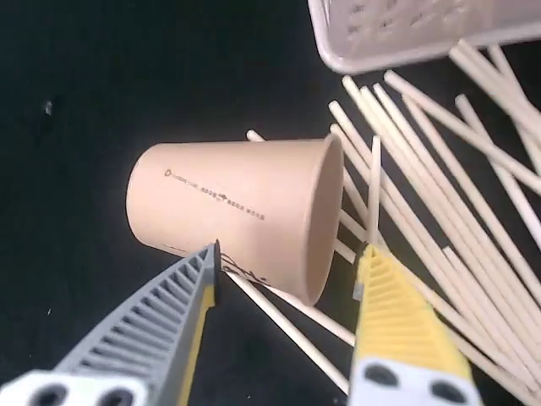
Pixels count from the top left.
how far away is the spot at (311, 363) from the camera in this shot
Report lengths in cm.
19.7cm.
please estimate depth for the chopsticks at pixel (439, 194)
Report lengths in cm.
20.0cm.
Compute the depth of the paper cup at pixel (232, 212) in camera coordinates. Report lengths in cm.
14.5cm.
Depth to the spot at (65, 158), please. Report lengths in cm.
22.9cm.
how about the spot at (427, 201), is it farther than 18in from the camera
No.
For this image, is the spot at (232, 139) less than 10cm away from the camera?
No.
